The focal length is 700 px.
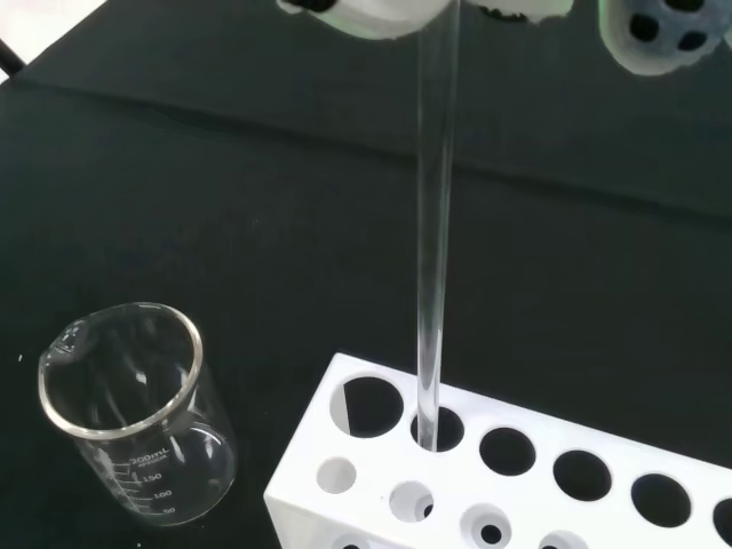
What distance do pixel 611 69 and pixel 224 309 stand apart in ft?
1.251

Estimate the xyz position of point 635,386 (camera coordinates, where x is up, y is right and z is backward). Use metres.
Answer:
(-0.061, 0.146, -0.386)

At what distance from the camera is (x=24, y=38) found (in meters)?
0.675

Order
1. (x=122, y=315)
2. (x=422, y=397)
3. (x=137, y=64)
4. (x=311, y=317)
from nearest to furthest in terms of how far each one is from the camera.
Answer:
1. (x=422, y=397)
2. (x=122, y=315)
3. (x=311, y=317)
4. (x=137, y=64)

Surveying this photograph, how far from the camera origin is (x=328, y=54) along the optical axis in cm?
62.7

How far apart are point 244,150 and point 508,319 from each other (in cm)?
25.0

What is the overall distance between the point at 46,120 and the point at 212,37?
17.0 centimetres

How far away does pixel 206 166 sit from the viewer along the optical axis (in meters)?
0.531

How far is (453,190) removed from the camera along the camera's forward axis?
1.637 feet

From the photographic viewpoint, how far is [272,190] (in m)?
0.509

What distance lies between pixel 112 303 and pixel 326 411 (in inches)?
8.59

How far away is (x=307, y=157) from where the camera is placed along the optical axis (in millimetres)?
532

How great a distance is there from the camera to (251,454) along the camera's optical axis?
1.214ft

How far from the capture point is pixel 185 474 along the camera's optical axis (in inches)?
12.51

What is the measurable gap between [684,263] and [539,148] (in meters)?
0.140

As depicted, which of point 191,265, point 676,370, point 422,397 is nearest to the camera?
point 422,397

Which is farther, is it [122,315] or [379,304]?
[379,304]

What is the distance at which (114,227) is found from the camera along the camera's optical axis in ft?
1.609

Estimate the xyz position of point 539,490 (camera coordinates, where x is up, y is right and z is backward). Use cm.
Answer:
(-7.9, 6.3, -25.9)

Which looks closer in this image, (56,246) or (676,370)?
(676,370)

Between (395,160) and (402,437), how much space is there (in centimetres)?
29.1

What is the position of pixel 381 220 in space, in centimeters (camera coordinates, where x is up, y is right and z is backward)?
(3.8, 0.9, -48.3)

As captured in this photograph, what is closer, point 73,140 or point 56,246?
point 56,246
